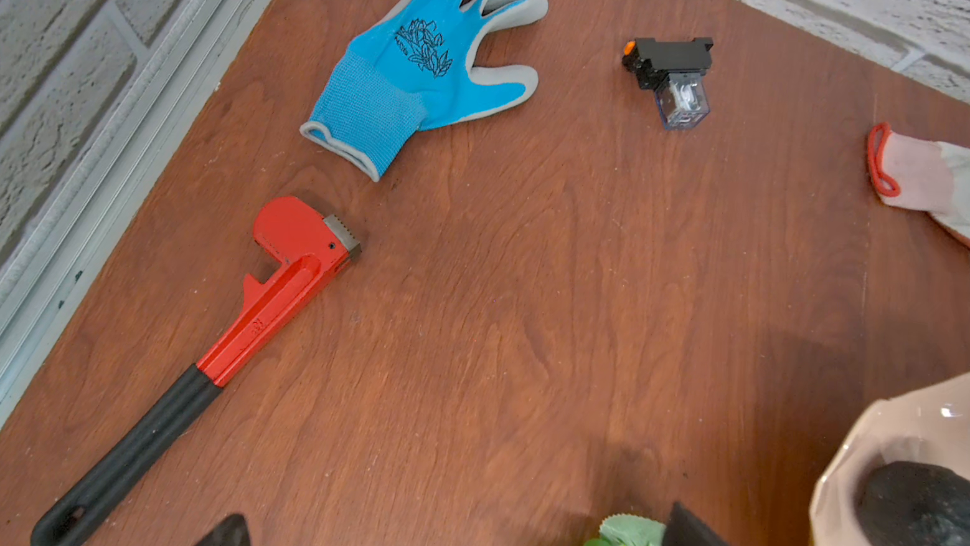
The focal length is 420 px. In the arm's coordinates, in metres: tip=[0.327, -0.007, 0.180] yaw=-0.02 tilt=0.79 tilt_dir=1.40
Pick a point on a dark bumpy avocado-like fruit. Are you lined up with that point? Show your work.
Dark bumpy avocado-like fruit: pixel (936, 524)
Going straight down, the gripper lands at: (419, 463)
Error right in the picture ≈ 0.280 m
Error up in the picture ≈ -0.028 m
Picture right, in the arm's axes = (cos(yaw), sin(yaw)) = (cos(-0.02), sin(-0.02)) = (1.000, -0.020)
Picture up, in the arm's axes = (-sin(yaw), cos(yaw)) = (0.020, 1.000)
Move = error right * picture right + error up * picture up = 0.280 * (1.000, -0.020) + (-0.028) * (0.020, 1.000) = (0.279, -0.034) m
Goal = tip + move = (0.327, -0.007) + (0.279, -0.034) = (0.606, -0.041) m
Length of the move = sqrt(0.279^2 + (-0.034)^2) = 0.281 m
Lined up (within 0.02 m)? 0.281 >= 0.02, so no
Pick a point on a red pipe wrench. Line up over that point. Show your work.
Red pipe wrench: pixel (309, 241)
Going straight down, the gripper lands at: (419, 463)
Error right in the picture ≈ -0.075 m
Error up in the picture ≈ 0.125 m
Picture right, in the arm's axes = (cos(yaw), sin(yaw)) = (cos(-0.02), sin(-0.02)) = (1.000, -0.020)
Picture up, in the arm's axes = (-sin(yaw), cos(yaw)) = (0.020, 1.000)
Move = error right * picture right + error up * picture up = -0.075 * (1.000, -0.020) + 0.125 * (0.020, 1.000) = (-0.072, 0.127) m
Goal = tip + move = (0.327, -0.007) + (-0.072, 0.127) = (0.255, 0.120) m
Length of the move = sqrt((-0.072)^2 + 0.127^2) = 0.146 m
Lined up already (within 0.02 m)? 0.146 >= 0.02, so no
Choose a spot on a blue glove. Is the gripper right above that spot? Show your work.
Blue glove: pixel (404, 85)
Going straight down, the gripper lands at: (419, 463)
Error right in the picture ≈ -0.020 m
Error up in the picture ≈ 0.247 m
Picture right, in the arm's axes = (cos(yaw), sin(yaw)) = (cos(-0.02), sin(-0.02)) = (1.000, -0.020)
Picture up, in the arm's axes = (-sin(yaw), cos(yaw)) = (0.020, 1.000)
Move = error right * picture right + error up * picture up = -0.020 * (1.000, -0.020) + 0.247 * (0.020, 1.000) = (-0.015, 0.247) m
Goal = tip + move = (0.327, -0.007) + (-0.015, 0.247) = (0.312, 0.240) m
Length of the move = sqrt((-0.015)^2 + 0.247^2) = 0.247 m
Lined up (within 0.02 m)? 0.247 >= 0.02, so no
